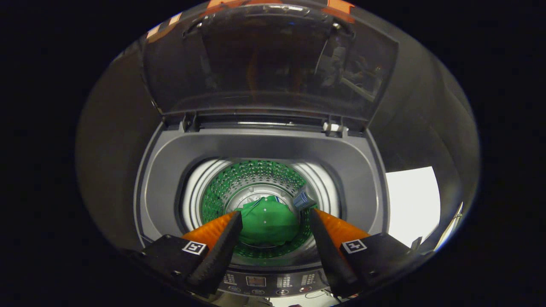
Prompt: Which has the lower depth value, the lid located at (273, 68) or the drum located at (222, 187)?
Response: lid

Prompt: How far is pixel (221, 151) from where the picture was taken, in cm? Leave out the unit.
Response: 21.0

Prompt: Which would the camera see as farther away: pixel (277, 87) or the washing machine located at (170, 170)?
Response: washing machine located at (170, 170)

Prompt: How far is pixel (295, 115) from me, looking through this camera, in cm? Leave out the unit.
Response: 19.1

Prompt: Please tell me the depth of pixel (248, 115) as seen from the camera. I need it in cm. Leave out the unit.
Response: 18.7

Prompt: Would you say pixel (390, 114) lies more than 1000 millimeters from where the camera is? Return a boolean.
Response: False

